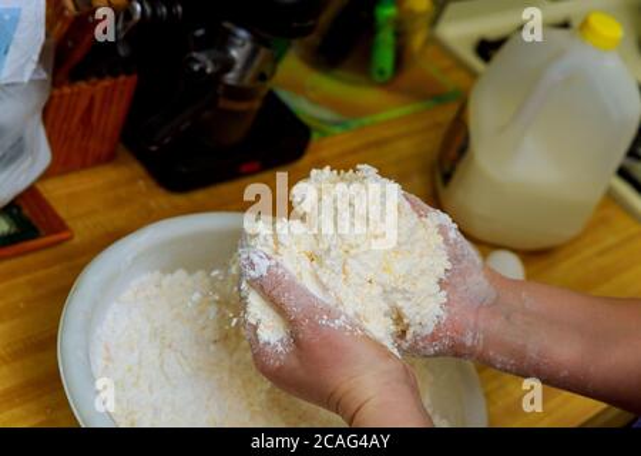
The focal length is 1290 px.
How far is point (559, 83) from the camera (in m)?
1.17
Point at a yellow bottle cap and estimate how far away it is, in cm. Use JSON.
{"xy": [601, 30], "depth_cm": 115.7}
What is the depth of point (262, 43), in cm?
114.0
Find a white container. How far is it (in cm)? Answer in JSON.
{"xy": [195, 255], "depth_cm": 107.6}
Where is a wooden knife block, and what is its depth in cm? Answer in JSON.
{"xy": [87, 121], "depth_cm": 114.6}
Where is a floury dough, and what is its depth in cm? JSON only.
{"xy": [352, 258], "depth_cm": 93.3}
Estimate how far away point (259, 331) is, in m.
0.92
